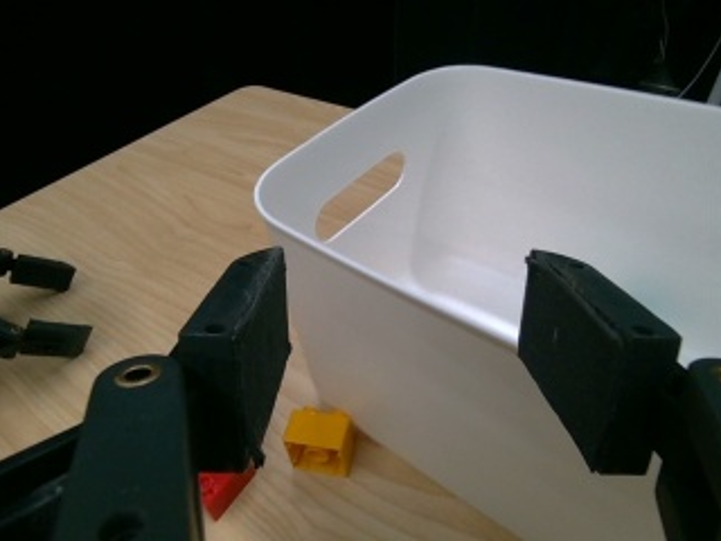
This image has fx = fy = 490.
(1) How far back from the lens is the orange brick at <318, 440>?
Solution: 24.8 centimetres
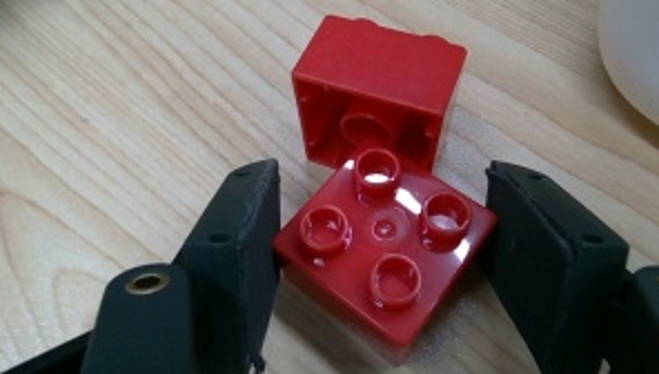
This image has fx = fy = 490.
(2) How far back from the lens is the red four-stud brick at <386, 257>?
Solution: 7.2 centimetres
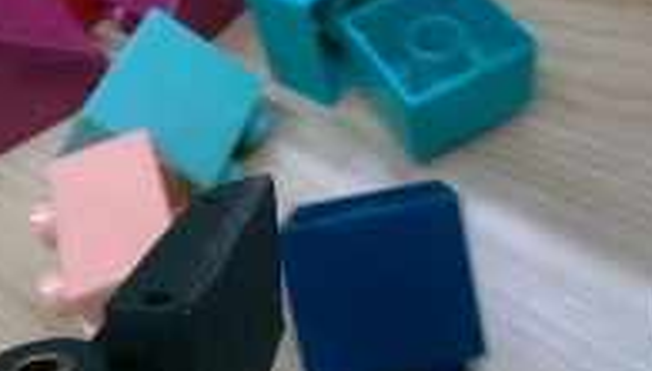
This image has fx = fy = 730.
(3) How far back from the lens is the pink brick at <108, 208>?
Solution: 13.0 centimetres
